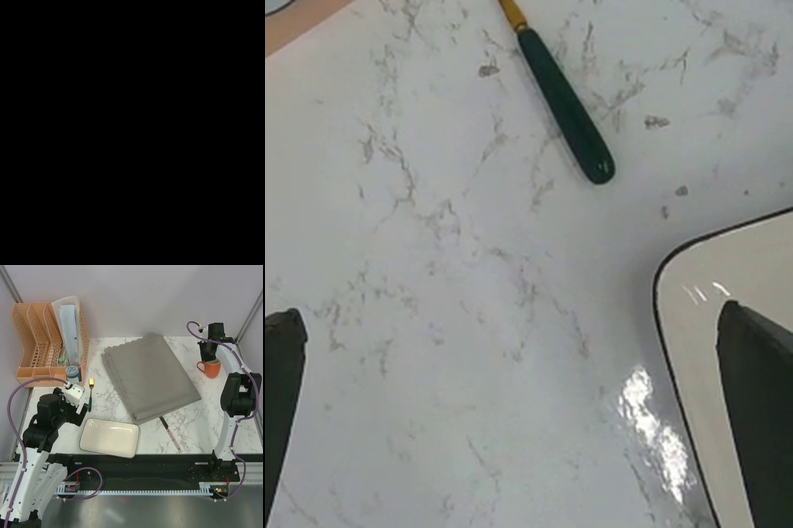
measured depth of pixel (760, 309) = 0.300 metres
camera depth of the green handle at (533, 63) = 0.331 metres
pixel (397, 80) depth (from camera) = 0.360 metres
more distant: pixel (439, 419) or pixel (703, 370) = pixel (439, 419)
pixel (311, 39) range from camera = 0.375 metres
